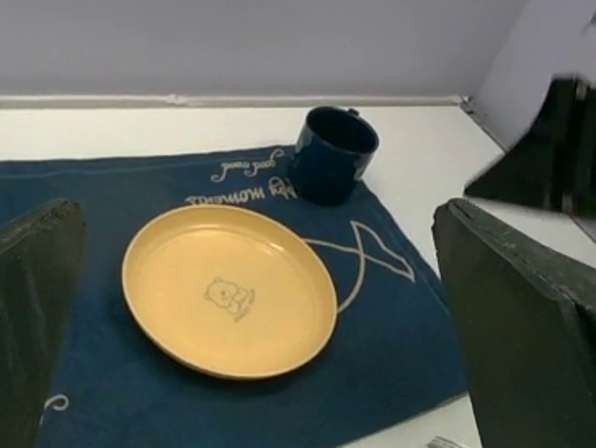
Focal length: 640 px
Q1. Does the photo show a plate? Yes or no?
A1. Yes.

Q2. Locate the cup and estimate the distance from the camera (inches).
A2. (332, 154), 28.0 inches

